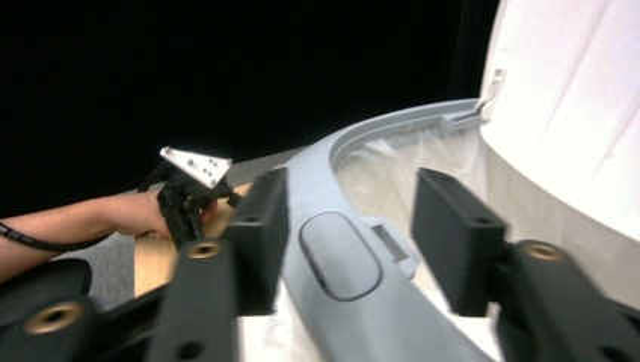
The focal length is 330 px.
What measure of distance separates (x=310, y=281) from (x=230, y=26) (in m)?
1.273

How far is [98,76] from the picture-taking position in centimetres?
111.9

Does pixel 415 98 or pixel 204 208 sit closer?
pixel 204 208

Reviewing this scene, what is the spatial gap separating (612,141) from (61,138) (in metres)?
1.484

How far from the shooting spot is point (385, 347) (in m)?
0.094

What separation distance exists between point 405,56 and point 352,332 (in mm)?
1576

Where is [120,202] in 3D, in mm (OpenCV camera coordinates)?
(-267, 30, 437)

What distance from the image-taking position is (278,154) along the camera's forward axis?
1563 mm

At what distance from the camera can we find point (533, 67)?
0.619 ft

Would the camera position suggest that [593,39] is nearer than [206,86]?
Yes

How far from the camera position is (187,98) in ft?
4.157

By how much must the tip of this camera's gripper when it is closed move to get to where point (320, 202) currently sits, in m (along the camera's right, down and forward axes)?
(-0.008, 0.003, 0.032)

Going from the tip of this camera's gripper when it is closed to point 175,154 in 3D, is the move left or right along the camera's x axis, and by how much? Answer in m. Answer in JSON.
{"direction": "left", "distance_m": 0.180}

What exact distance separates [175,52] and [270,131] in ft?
1.600

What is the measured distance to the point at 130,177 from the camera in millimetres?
1347

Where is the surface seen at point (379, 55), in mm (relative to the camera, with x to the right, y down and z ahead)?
(267, -558, 1454)

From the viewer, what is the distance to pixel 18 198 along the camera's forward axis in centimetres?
123.2

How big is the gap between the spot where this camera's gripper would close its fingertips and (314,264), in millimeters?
28

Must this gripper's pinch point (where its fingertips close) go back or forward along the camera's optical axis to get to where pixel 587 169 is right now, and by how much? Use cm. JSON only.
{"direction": "forward", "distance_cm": 5.8}

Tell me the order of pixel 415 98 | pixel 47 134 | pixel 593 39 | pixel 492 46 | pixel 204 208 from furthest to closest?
pixel 415 98 → pixel 47 134 → pixel 204 208 → pixel 492 46 → pixel 593 39

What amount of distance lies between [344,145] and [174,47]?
3.906 feet

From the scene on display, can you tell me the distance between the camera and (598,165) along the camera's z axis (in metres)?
0.166

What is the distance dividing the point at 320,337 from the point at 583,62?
18.3cm

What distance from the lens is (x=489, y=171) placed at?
9.39 inches

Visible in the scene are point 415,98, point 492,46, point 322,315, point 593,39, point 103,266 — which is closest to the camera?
point 322,315

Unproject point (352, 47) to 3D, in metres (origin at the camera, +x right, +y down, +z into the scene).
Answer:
(0.140, -0.566, 1.391)
